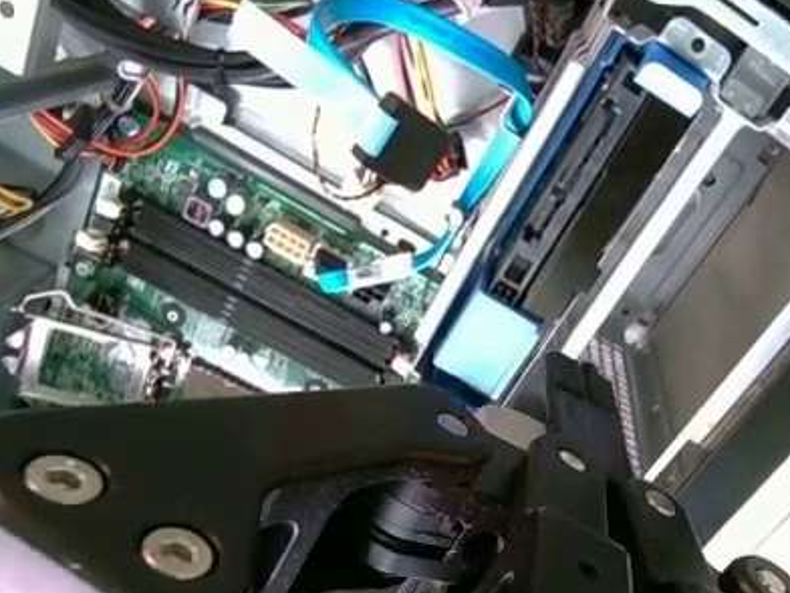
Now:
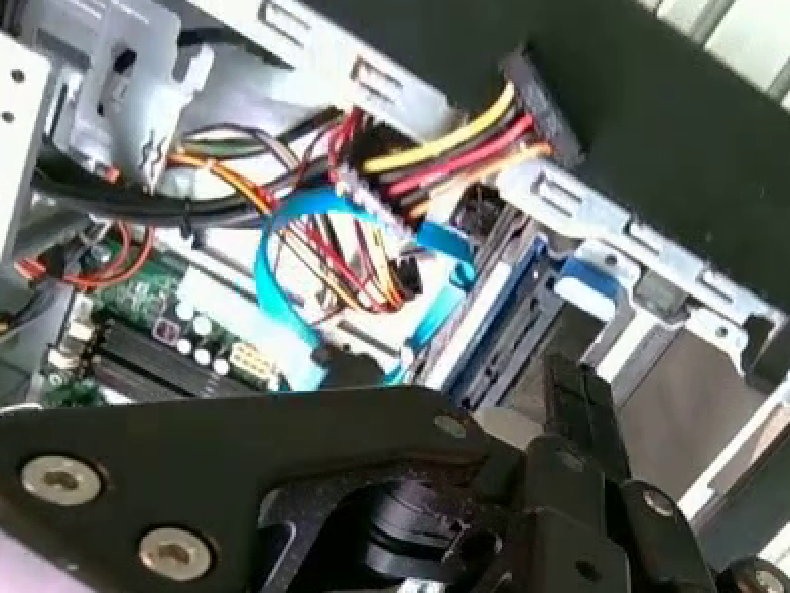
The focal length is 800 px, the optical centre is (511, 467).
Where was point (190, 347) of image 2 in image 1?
[222, 229]
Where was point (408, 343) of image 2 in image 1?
[455, 205]
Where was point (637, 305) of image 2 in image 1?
[724, 106]
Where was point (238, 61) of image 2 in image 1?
out of view
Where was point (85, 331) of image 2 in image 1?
[114, 209]
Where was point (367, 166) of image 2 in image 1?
out of view
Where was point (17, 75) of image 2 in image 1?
out of view
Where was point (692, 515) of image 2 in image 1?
[776, 350]
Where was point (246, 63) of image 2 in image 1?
out of view
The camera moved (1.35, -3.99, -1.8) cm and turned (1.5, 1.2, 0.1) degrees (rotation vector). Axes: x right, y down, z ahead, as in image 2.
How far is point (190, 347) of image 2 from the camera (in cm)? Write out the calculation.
Same point in image 1: (222, 229)
Lens distortion: small
Corrected for the turn = (222, 229) rotated by (-1.5, -1.2, -0.1) degrees = (205, 250)
Parallax in y = 250 - 347 = -97 px
Pixels from centre = 250 - 467 = -217 px
Depth = (focal length * move down - pixels from centre * move ahead) / parallax = (800 * (-3.99) - (-217) * (-1.8)) / (-97) = (-3192 - 390.6) / (-97) = -3582.6 / (-97) = 36.9 cm
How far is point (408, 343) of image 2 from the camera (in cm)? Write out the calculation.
Same point in image 1: (455, 205)
Lens distortion: small
Corrected for the turn = (455, 205) rotated by (-1.5, -1.2, -0.1) degrees = (438, 228)
Parallax in y = 228 - 343 = -115 px
Pixels from centre = 228 - 467 = -239 px
Depth = (focal length * move down - pixels from centre * move ahead) / parallax = (800 * (-3.99) - (-239) * (-1.8)) / (-115) = (-3192 - 430.2) / (-115) = -3622.2 / (-115) = 31.5 cm
